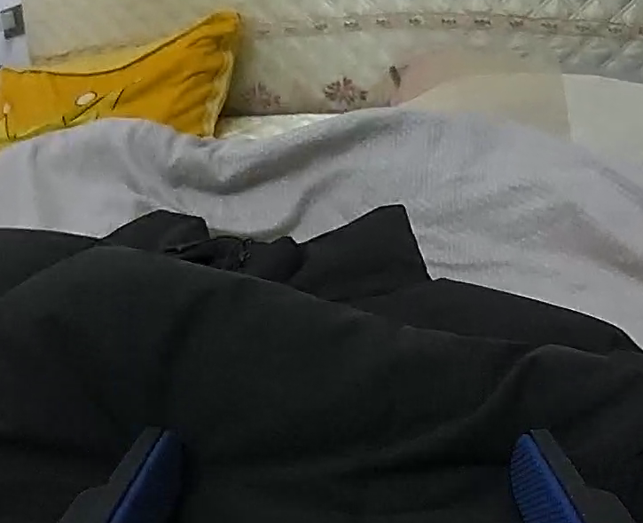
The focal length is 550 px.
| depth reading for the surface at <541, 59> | 30.5 in |
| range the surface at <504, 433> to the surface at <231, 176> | 15.9 in |
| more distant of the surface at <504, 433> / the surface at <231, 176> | the surface at <231, 176> |
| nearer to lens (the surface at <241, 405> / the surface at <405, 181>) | the surface at <241, 405> |
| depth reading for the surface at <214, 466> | 4.2 in |
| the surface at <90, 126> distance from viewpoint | 20.9 in |
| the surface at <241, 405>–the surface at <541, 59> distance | 32.8 in |
